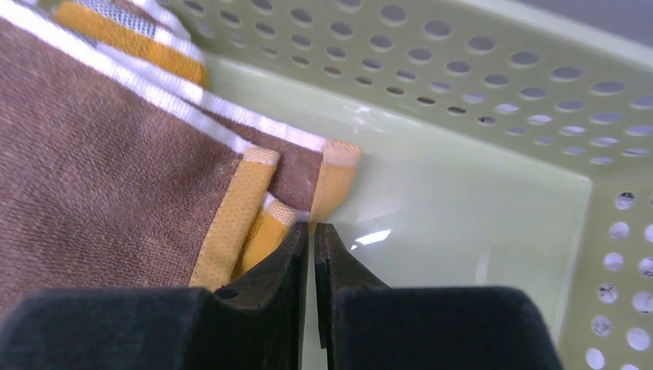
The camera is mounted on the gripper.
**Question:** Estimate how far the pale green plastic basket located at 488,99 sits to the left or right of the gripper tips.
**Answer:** 7.3 centimetres to the right

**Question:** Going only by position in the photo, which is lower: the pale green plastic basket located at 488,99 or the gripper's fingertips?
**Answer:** the gripper's fingertips

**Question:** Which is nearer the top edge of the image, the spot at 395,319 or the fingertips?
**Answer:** the fingertips

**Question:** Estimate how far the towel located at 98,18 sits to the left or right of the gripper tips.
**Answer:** 8.7 centimetres to the left

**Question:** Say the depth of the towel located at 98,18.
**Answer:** ~13.6 centimetres

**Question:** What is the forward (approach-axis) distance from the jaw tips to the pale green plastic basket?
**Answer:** ~3.4 centimetres

